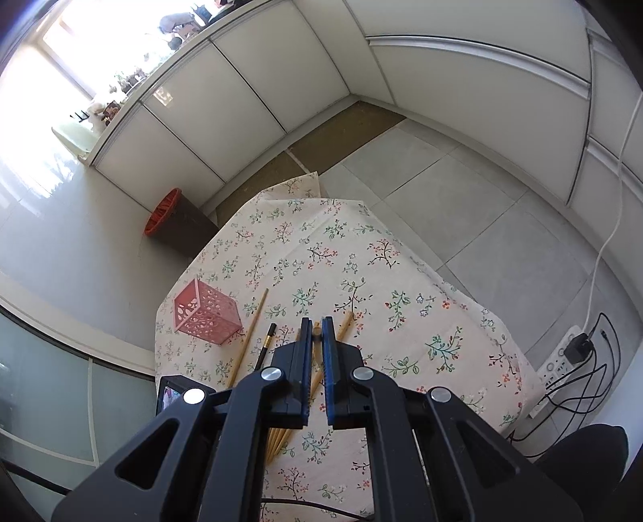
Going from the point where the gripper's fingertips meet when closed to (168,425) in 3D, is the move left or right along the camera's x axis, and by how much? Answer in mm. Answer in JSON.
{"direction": "left", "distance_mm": 43}

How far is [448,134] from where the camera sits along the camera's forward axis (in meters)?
0.699

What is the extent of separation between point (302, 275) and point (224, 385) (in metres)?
0.238

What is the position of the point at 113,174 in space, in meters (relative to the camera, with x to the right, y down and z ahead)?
(-0.995, -0.446, 0.836)

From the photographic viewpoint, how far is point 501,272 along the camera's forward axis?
1.519 ft

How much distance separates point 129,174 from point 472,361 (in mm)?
1387

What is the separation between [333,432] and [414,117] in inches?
40.83

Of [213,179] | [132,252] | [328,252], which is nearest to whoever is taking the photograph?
[328,252]

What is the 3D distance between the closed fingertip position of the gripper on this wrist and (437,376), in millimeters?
193

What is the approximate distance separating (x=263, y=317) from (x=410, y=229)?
0.461 meters

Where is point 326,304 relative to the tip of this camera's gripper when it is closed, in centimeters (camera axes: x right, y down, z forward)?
(1.3, 2.0, 22.4)

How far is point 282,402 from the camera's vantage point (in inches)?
2.68

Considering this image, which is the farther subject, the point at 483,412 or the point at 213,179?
the point at 213,179

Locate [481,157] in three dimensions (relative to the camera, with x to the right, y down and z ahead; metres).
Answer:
(0.530, -0.351, 0.616)

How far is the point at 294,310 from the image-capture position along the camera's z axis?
0.377 meters

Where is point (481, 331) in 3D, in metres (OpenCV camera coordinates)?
(0.188, 0.076, 0.232)

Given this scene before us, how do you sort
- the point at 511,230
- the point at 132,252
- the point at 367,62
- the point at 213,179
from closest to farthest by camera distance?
1. the point at 511,230
2. the point at 367,62
3. the point at 132,252
4. the point at 213,179

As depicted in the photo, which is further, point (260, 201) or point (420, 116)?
point (420, 116)

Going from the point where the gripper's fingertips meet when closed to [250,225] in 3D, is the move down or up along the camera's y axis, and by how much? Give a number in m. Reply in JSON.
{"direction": "up", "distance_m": 0.126}

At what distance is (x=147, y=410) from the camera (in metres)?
0.423

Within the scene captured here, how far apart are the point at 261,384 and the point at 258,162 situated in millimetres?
1274

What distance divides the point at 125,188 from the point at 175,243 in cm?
43.5

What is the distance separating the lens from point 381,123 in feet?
3.053

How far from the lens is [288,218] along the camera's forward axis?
1.603 feet

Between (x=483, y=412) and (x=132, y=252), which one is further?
(x=132, y=252)

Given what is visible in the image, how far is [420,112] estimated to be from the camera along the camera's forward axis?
2.321 ft

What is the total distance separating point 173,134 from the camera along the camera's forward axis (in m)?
0.873
